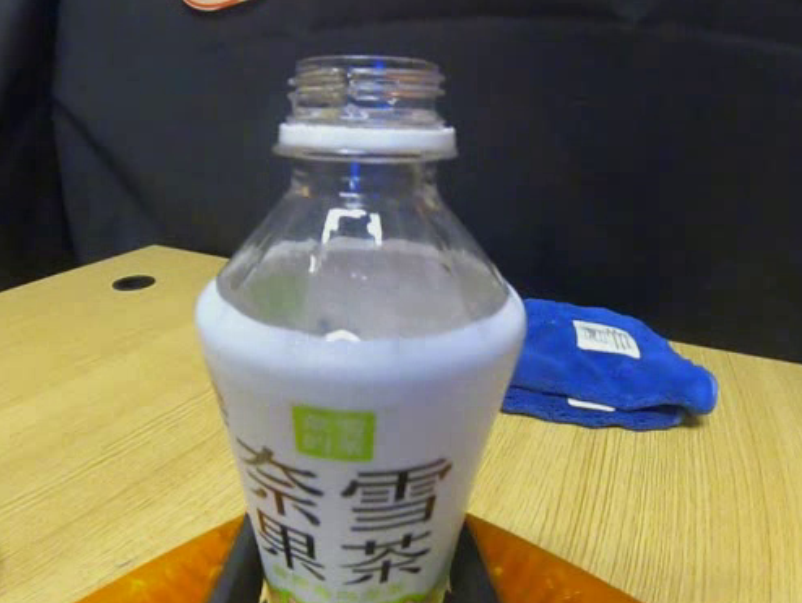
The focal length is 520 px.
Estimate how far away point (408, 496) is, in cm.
8.3
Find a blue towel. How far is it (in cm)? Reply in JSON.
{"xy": [596, 356], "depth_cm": 31.7}
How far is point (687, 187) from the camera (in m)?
0.321
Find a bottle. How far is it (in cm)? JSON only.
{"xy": [357, 311], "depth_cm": 7.4}
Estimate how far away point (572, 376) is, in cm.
31.7
